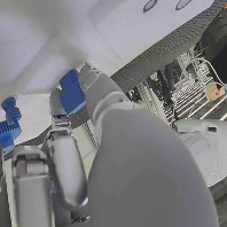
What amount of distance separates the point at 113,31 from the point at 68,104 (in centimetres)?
6.2

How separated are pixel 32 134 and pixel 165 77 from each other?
0.665 m

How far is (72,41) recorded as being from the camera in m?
0.105

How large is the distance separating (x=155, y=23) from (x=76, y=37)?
0.307ft

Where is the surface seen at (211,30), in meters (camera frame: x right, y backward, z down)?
(1.136, -1.527, -0.777)

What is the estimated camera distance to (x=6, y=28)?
0.060m

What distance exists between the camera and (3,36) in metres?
0.062

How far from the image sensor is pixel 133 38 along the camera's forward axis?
0.161 metres

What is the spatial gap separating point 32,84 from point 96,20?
6.4 cm

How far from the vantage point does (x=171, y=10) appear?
0.475ft

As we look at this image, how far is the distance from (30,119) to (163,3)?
19.6cm

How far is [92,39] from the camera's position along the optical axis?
120 mm

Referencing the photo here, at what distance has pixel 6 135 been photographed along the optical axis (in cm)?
14.3

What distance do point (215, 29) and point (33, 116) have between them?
1.995 meters

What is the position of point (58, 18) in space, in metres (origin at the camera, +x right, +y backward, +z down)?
(-0.030, -0.081, -0.045)

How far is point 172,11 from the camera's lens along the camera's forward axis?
5.88 inches

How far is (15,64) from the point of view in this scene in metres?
0.087

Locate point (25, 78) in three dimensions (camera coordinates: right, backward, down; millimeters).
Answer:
(-66, -105, -22)
